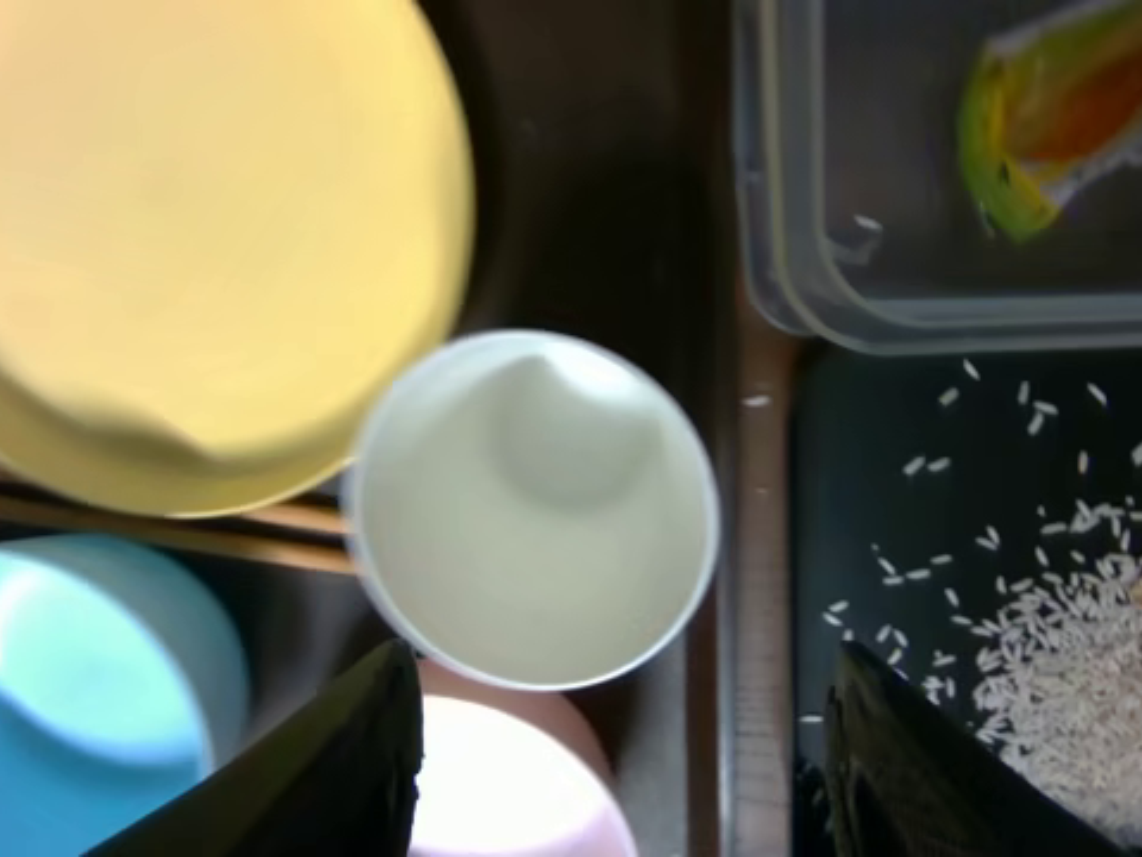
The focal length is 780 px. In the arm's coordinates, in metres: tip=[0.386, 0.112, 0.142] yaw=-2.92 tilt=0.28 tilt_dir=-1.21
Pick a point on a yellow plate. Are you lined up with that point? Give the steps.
Yellow plate: at (162, 253)
Where the gripper would land: (634, 475)
Offset right in the image ≈ -0.145 m
Offset up in the image ≈ 0.063 m
Image right, in the arm's axes = (cos(yaw), sin(yaw)) = (cos(-2.92), sin(-2.92)) = (-0.976, -0.220)
Image up, in the arm's axes = (-sin(yaw), cos(yaw)) = (0.220, -0.976)
Move = offset right × image right + offset up × image up = -0.145 × (-0.976, -0.220) + 0.063 × (0.220, -0.976) = (0.155, -0.030) m
Target = tip + move = (0.386, 0.112) + (0.155, -0.030) = (0.541, 0.082) m
Distance to move = √(0.155² + (-0.030)²) = 0.158 m
Lined up (within 0.02 m)? 0.158 ≥ 0.02, so no
